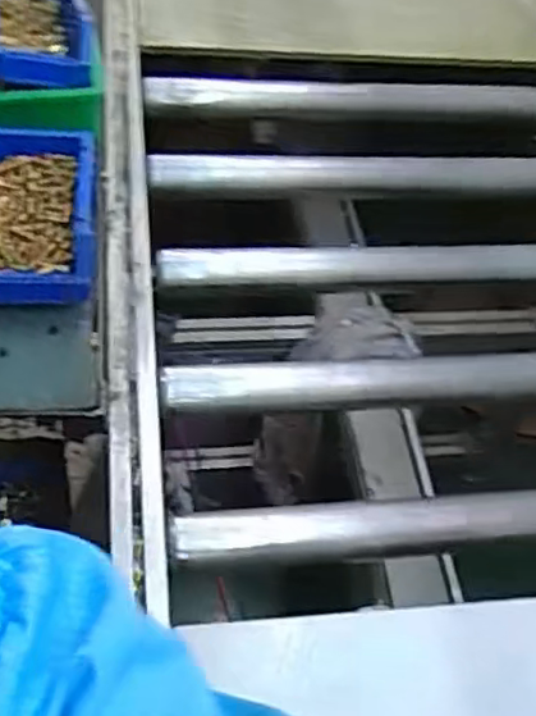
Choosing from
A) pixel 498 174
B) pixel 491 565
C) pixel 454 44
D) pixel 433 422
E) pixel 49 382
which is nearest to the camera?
pixel 49 382

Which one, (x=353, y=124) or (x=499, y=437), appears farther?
(x=499, y=437)

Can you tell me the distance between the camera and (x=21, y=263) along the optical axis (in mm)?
687

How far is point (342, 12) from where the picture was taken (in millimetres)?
1098

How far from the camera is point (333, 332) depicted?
1077 millimetres

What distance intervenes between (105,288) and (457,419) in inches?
38.47

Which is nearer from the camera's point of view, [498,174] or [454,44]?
[498,174]

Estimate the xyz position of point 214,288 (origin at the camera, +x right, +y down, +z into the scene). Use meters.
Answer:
(-0.056, -0.072, 0.837)

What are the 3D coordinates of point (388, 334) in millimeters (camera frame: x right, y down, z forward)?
(156, -30, 1042)

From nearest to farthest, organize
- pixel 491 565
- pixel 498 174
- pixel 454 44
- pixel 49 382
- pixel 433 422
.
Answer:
pixel 49 382 → pixel 491 565 → pixel 498 174 → pixel 454 44 → pixel 433 422

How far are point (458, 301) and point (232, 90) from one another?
43.7cm

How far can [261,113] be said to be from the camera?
103.6 cm

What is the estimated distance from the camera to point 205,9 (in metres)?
1.085

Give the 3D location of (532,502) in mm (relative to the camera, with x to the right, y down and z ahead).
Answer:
(229, 125, 689)

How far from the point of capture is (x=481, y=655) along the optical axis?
1.899 feet

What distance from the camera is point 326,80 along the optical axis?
1062 millimetres

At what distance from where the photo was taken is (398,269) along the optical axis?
2.812 feet

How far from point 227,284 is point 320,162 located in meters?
0.218

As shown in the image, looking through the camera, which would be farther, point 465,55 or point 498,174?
point 465,55

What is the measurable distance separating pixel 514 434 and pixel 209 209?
899mm

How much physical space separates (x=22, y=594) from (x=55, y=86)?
0.634m

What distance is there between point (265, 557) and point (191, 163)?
1.552ft

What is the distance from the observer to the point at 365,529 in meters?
0.658
